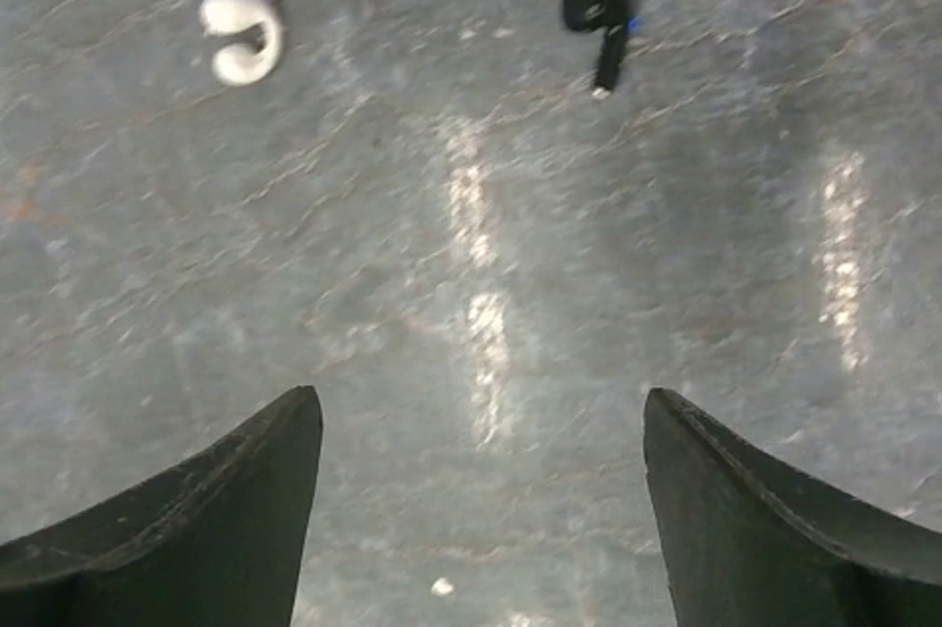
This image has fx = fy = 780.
- how far ahead of the gripper tips is the black earbud located at x=594, y=2 along its axis
Answer in cm.
- Estimated 11.4cm.
- Can you tell me the distance from the gripper's fingers to the seated earbud located at x=232, y=10? Answer in cm.
- Around 15.7cm to the seated earbud located at x=232, y=10.
- Which way to the black earbud located at x=594, y=2 from the tool tip, left or right?
- Right, judging by the image.
